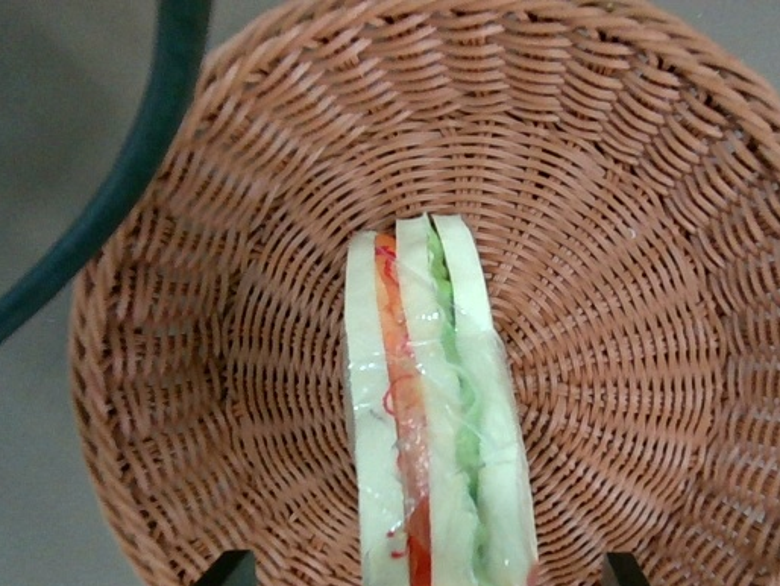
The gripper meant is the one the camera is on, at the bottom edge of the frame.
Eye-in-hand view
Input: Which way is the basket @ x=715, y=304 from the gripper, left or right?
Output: Right.
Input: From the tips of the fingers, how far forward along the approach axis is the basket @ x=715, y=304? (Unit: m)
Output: 0.089 meters.
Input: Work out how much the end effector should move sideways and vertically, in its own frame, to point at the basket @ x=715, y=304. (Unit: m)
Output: 0.110 meters right, 0.066 meters up.
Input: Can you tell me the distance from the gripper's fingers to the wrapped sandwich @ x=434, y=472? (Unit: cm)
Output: 2.4 centimeters.
